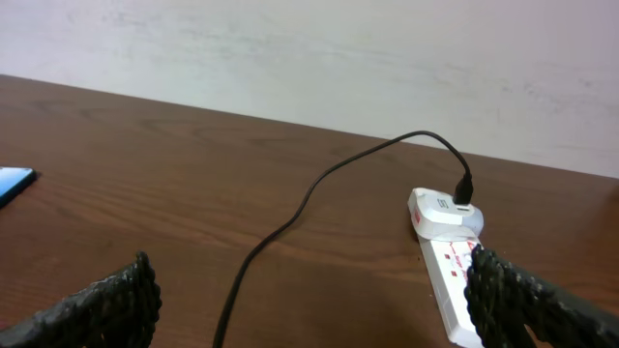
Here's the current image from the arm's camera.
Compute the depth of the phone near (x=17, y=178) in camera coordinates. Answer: 35.9 cm
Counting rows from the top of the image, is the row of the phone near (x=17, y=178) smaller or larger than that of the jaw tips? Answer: Smaller
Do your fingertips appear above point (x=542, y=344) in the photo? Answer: Yes
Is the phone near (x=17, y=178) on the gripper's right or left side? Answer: Left
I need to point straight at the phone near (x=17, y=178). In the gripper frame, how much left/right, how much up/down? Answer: Left 33.5 cm, then down 8.4 cm
